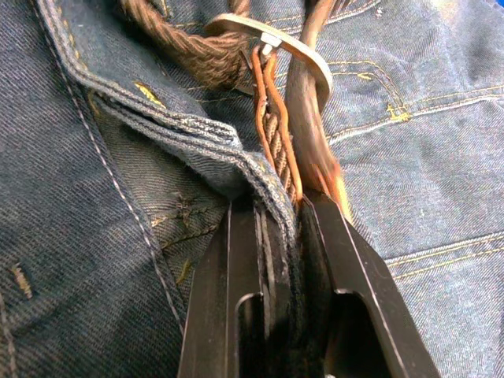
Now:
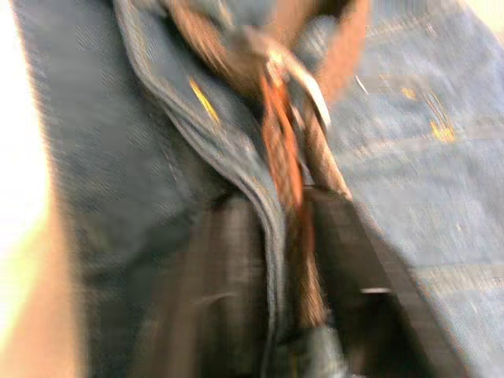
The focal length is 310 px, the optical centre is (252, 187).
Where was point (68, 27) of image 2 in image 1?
out of view
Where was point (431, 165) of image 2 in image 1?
[392, 150]
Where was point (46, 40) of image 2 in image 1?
out of view
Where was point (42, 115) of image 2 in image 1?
out of view
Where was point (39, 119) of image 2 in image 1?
out of view
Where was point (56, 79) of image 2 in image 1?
out of view
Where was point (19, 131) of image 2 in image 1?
out of view
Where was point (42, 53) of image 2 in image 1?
out of view
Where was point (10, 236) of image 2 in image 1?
out of view
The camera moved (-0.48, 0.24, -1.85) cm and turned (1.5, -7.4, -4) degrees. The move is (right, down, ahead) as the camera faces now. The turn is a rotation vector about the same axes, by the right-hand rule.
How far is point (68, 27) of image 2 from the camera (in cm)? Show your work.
In image 1: out of view, so can't triangulate
Depth ≈ 13.8 cm
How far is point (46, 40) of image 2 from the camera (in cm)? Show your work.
In image 1: out of view, so can't triangulate
Depth ≈ 13.3 cm
